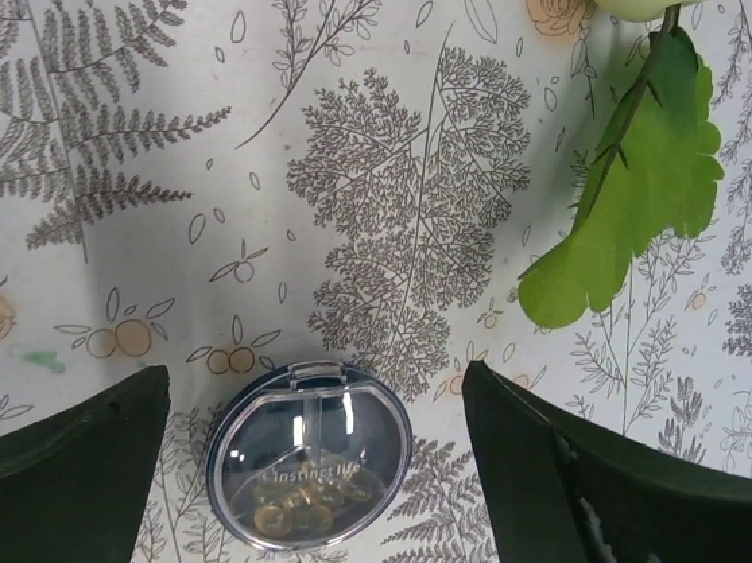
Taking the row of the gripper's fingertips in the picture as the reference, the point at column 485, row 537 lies below it.
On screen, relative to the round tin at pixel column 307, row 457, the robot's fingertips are higher.
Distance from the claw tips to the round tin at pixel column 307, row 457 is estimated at 4.8 cm.
